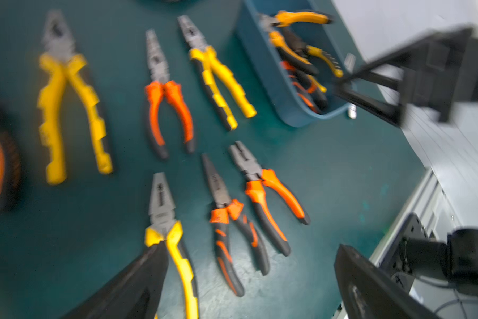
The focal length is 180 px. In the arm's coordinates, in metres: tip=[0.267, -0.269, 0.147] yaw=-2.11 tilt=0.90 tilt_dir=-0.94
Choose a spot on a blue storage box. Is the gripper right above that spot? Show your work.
Blue storage box: pixel (293, 111)
Spot straight below the gripper: (200, 236)
Error right in the picture ≈ 0.119 m
Error up in the picture ≈ 0.168 m
Picture right, in the arm's axes = (cos(yaw), sin(yaw)) = (cos(-2.11), sin(-2.11)) = (-0.513, -0.858)
Picture up, in the arm's axes = (-sin(yaw), cos(yaw)) = (0.858, -0.513)
Move = error right × picture right + error up × picture up = 0.119 × (-0.513, -0.858) + 0.168 × (0.858, -0.513) = (0.083, -0.188) m
Goal = tip + move = (0.267, -0.269) + (0.083, -0.188) = (0.350, -0.457) m
Length of the move = √(0.083² + (-0.188)²) = 0.206 m
Lined up (within 0.02 m)? 0.206 ≥ 0.02, so no
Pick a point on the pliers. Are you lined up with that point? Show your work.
Pliers: pixel (259, 176)
Spot straight below the gripper: (200, 236)
Error right in the picture ≈ 0.073 m
Error up in the picture ≈ 0.072 m
Picture right, in the arm's axes = (cos(yaw), sin(yaw)) = (cos(-2.11), sin(-2.11)) = (-0.513, -0.858)
Picture up, in the arm's axes = (-sin(yaw), cos(yaw)) = (0.858, -0.513)
Move = error right × picture right + error up × picture up = 0.073 × (-0.513, -0.858) + 0.072 × (0.858, -0.513) = (0.024, -0.100) m
Goal = tip + move = (0.267, -0.269) + (0.024, -0.100) = (0.291, -0.369) m
Length of the move = √(0.024² + (-0.100)²) = 0.103 m
Lined up (within 0.02 m)? 0.103 ≥ 0.02, so no
